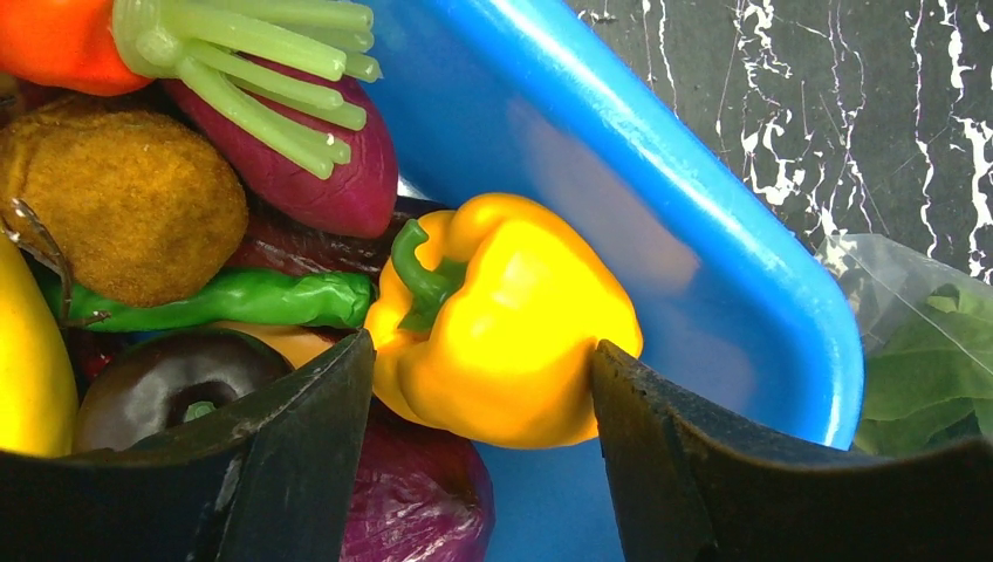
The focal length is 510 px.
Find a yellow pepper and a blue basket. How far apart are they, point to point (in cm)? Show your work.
Yellow pepper: at (498, 307), depth: about 12.6 cm
Blue basket: at (522, 116), depth: about 10.9 cm
Gap in the image plane: about 4.2 cm
Depth gap = 12.6 - 10.9 = 1.7 cm
Distance = sqrt(gap in the image plane^2 + depth gap^2) = sqrt(4.2^2 + 1.7^2) = 4.5 cm
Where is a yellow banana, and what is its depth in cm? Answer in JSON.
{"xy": [39, 398], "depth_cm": 12.5}
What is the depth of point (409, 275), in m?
0.14
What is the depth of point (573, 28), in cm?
9.3
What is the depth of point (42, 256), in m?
0.12
